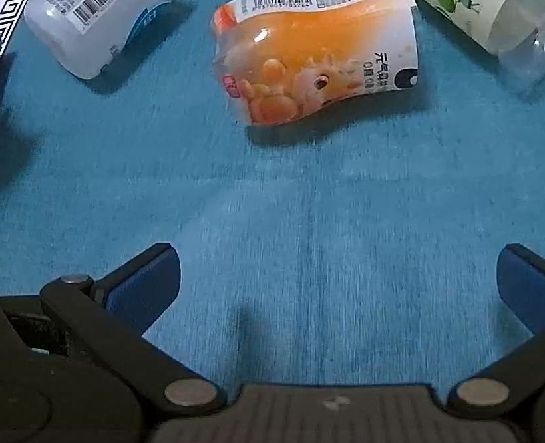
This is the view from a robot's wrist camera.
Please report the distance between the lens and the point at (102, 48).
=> Around 248 mm.
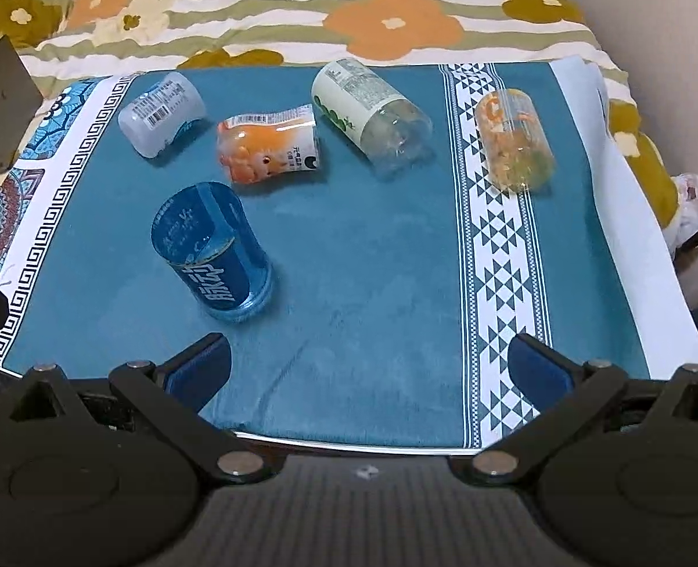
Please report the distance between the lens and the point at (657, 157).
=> Around 552 mm.
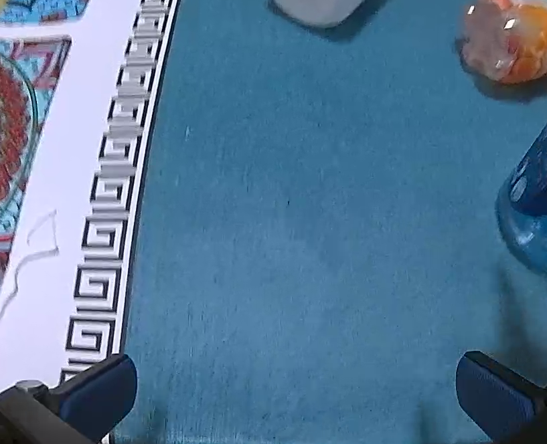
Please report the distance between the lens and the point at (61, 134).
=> Around 259 mm.
